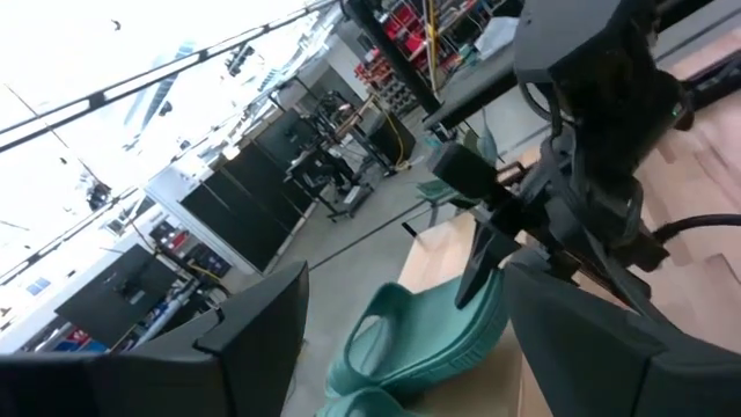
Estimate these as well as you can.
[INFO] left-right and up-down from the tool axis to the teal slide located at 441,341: 0.042 meters right, 0.139 meters down
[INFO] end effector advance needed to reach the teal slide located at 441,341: 0.144 meters
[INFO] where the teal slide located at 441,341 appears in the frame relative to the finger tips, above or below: below
